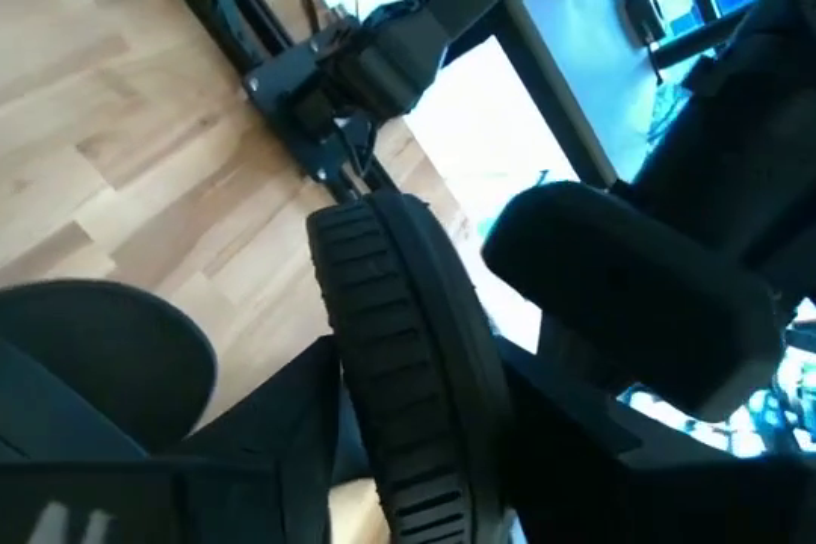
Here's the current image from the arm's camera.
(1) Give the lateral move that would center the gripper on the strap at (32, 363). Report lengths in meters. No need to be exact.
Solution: Left by 0.12 m
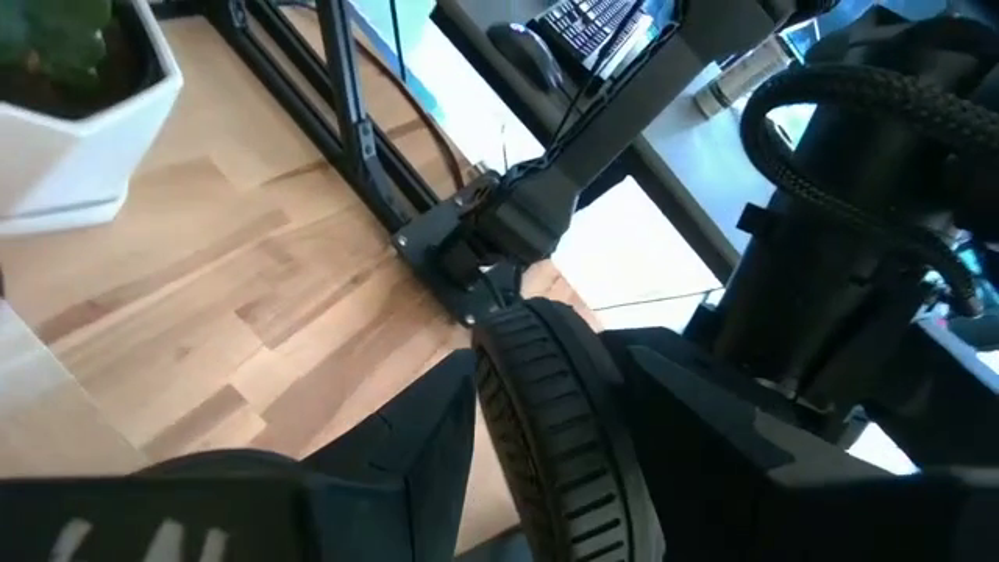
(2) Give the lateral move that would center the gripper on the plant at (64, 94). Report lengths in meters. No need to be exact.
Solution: Left by 0.25 m
